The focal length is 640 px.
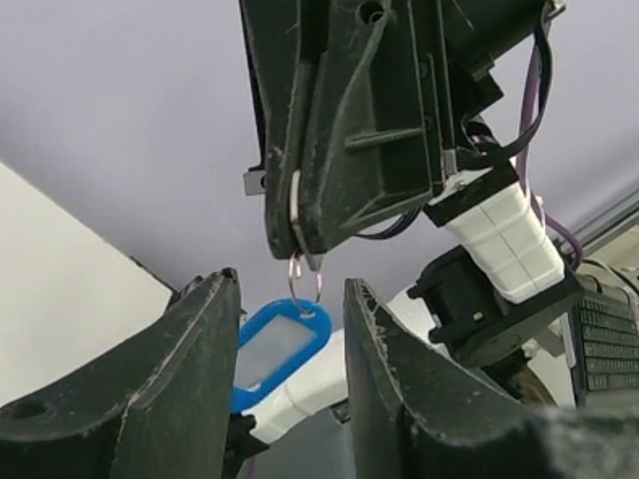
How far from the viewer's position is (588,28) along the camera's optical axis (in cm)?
69.8

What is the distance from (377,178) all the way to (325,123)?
0.159 feet

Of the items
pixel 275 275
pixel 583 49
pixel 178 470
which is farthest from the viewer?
pixel 275 275

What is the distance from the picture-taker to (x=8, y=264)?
687mm

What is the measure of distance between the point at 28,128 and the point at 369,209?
0.728 metres

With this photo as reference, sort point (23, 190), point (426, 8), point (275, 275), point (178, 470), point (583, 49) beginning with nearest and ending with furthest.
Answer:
point (178, 470) < point (426, 8) < point (583, 49) < point (23, 190) < point (275, 275)

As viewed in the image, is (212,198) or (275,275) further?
(275,275)

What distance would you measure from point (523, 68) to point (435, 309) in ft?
1.075

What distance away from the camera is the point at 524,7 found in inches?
11.19

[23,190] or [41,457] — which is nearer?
[41,457]

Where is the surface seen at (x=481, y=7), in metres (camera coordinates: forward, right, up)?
(0.284, 0.073, 0.105)

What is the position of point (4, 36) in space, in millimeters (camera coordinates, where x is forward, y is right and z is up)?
(742, -378, 243)

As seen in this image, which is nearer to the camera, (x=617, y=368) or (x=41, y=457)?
(x=41, y=457)

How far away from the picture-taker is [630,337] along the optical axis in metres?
0.911

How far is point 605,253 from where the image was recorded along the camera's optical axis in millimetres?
816

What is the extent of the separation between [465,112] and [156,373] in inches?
10.66

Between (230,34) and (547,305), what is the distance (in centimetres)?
46.2

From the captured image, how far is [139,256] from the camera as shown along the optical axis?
89.5 centimetres

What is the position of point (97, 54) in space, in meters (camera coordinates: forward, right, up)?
(0.749, -0.266, 0.223)

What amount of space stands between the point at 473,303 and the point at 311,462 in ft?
1.403

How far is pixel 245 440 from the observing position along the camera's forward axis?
58.2 cm

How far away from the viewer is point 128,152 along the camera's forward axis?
0.814 metres

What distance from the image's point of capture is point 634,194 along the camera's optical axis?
776 mm
